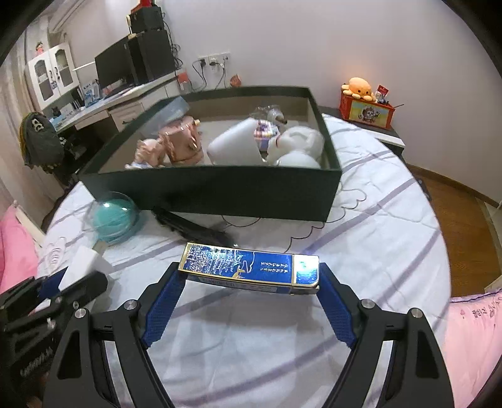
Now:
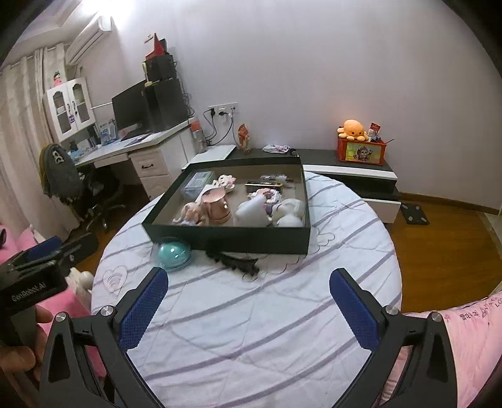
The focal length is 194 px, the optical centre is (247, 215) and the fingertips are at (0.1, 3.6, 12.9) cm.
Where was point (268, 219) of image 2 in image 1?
[261, 159]
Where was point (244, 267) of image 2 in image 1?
[212, 242]
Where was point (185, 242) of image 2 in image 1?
[130, 198]
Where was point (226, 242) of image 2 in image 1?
[194, 197]
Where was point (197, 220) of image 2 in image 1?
[155, 165]
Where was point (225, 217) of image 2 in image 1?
[193, 157]
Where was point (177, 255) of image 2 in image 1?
[114, 218]
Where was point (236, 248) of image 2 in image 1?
[207, 208]
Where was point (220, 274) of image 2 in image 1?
[174, 252]
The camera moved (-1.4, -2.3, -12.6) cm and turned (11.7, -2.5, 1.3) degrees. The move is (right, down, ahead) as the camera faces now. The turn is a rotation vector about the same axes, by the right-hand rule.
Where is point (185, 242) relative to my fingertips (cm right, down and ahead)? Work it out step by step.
Same point in image 1: (130, 198)
Lens distortion: too large to triangulate
Depth ≈ 30.7 cm
Right of the camera ≈ -10.3 cm
Down from the camera ≈ 4.5 cm
Offset = (right, down, depth) - fingertips = (-10.3, 4.5, 30.7) - (0.1, 3.6, 12.9) = (-10.4, 0.9, 17.8) cm
Between the fingers? no
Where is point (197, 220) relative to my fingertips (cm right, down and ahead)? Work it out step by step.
Same point in image 1: (155, 165)
Lens distortion: too large to triangulate
Depth ≈ 35.0 cm
Right of the camera ≈ -9.3 cm
Down from the camera ≈ 1.0 cm
Offset = (right, down, depth) - fingertips = (-9.3, 1.0, 35.0) - (0.1, 3.6, 12.9) = (-9.4, -2.6, 22.1) cm
Between the fingers? no
